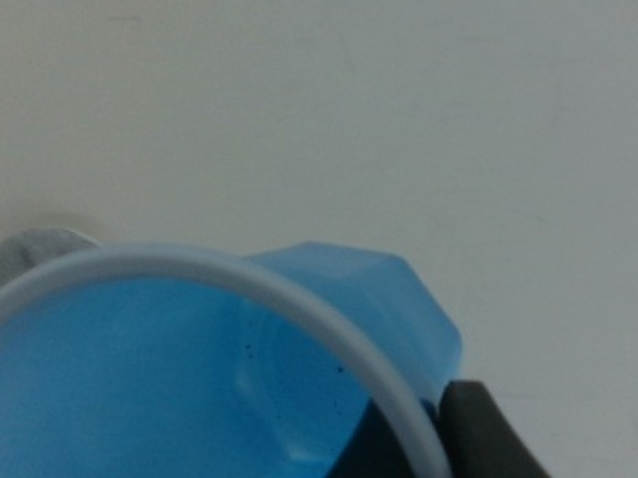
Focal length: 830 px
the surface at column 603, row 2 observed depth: 36 centimetres.
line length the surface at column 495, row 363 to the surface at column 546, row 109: 11 centimetres.
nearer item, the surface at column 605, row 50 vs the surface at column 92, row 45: The surface at column 605, row 50.
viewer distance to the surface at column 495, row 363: 36 centimetres.
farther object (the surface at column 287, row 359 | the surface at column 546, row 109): The surface at column 546, row 109.
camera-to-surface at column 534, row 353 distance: 35 centimetres.
